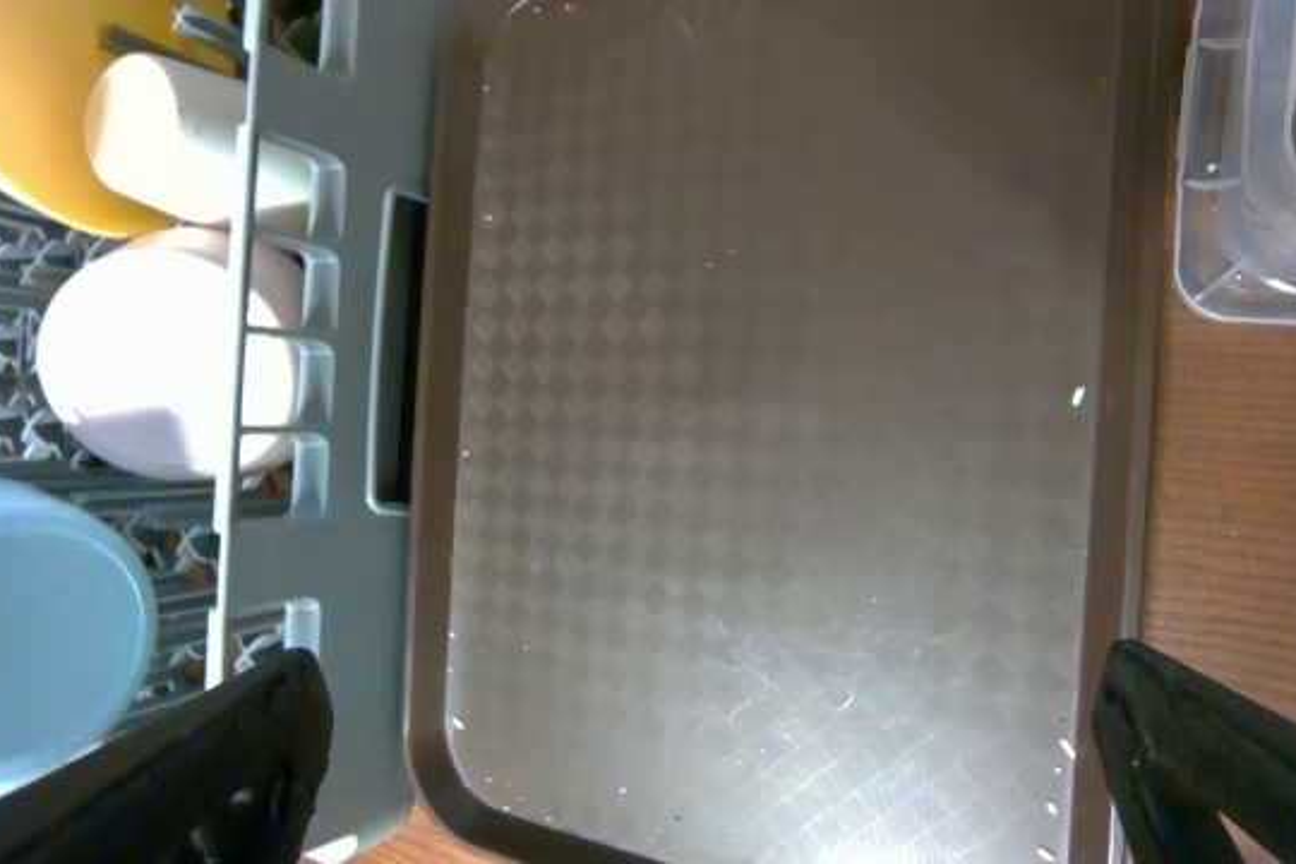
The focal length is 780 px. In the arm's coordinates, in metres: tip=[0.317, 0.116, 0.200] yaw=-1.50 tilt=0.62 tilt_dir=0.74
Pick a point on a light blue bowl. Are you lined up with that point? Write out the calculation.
Light blue bowl: at (44, 589)
Spot straight below the gripper: (929, 551)
Error right in the picture ≈ -0.343 m
Error up in the picture ≈ -0.024 m
Picture right, in the arm's axes = (cos(yaw), sin(yaw)) = (cos(-1.50), sin(-1.50)) = (0.071, -0.997)
Picture up, in the arm's axes = (-sin(yaw), cos(yaw)) = (0.997, 0.071)
Move = error right · picture right + error up · picture up = -0.343 · (0.071, -0.997) + (-0.024) · (0.997, 0.071) = (-0.048, 0.340) m
Goal = tip + move = (0.317, 0.116) + (-0.048, 0.340) = (0.269, 0.456) m
Length of the move = √((-0.048)² + 0.340²) = 0.343 m
Lined up (within 0.02 m)? 0.343 ≥ 0.02, so no
